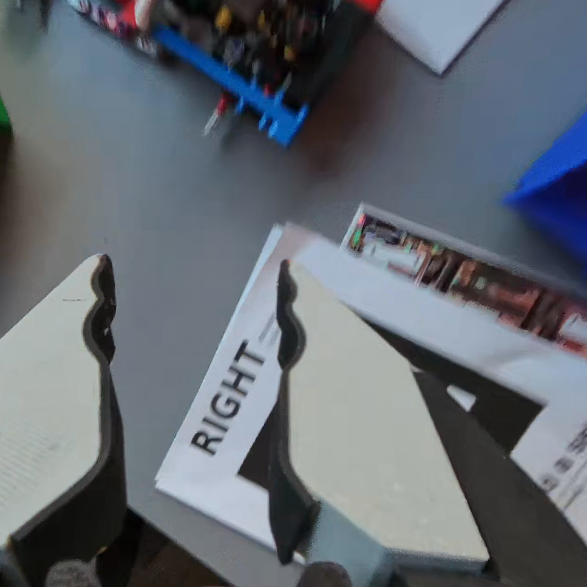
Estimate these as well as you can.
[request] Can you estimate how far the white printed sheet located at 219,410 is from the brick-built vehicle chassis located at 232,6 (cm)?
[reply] 25.5 cm
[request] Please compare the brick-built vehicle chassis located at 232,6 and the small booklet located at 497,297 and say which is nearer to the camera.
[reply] The brick-built vehicle chassis, by the look of it.
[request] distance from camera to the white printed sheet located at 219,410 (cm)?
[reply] About 35.3 cm.
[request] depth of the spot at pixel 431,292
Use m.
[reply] 0.344 m from the camera.
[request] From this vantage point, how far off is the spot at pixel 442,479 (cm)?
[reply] Close to 7.7 cm.
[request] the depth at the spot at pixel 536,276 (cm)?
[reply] I'd say 34.4 cm.
